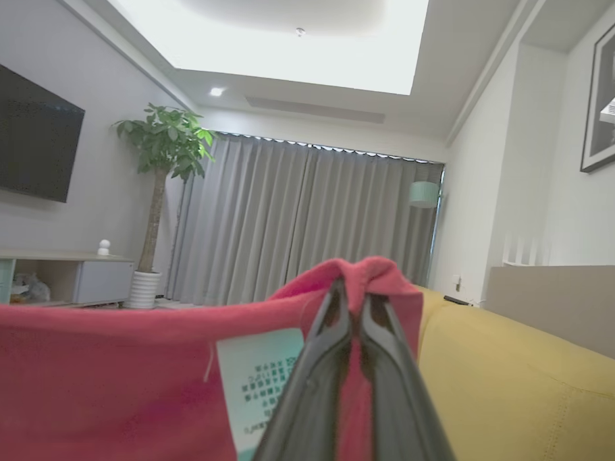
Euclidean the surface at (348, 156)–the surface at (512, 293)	2.80 m
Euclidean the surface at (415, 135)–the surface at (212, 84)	2.21 m
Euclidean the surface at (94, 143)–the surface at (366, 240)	2.60 m
